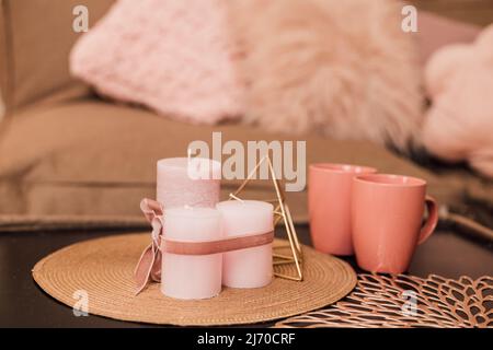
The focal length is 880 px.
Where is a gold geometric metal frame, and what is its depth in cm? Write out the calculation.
Location: (277, 218)
Edge pixels: (258, 163), (300, 280)
Size in pixels = sqrt((300 - 258)**2 + (280 - 163)**2) = 124 px
Actual size ~ 15.5 cm
Distance from the camera = focal length * actual size / size in pixels = 880 * 15.5 / 124 = 110.0 cm
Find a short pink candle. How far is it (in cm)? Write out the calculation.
Location: (192, 266)
Edge pixels: (190, 299), (193, 208)
Size in pixels = sqrt((193 - 190)**2 + (299 - 208)**2) = 91 px
Actual size ~ 9.7 cm
Distance from the camera = focal length * actual size / size in pixels = 880 * 9.7 / 91 = 93.8 cm
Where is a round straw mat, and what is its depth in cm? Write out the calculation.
Location: (158, 308)
Edge pixels: (33, 276), (344, 295)
Size in pixels = sqrt((344 - 33)**2 + (295 - 276)**2) = 312 px
Actual size ~ 34.7 cm
Distance from the camera = focal length * actual size / size in pixels = 880 * 34.7 / 312 = 97.9 cm
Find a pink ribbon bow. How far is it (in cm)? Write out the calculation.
Location: (153, 248)
Edge pixels: (137, 294), (156, 200)
Size in pixels = sqrt((156 - 137)**2 + (294 - 200)**2) = 96 px
Actual size ~ 10.7 cm
Distance from the camera = focal length * actual size / size in pixels = 880 * 10.7 / 96 = 98.1 cm
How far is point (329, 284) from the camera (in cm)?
101.2
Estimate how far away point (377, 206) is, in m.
1.060
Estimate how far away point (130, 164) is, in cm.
140.2
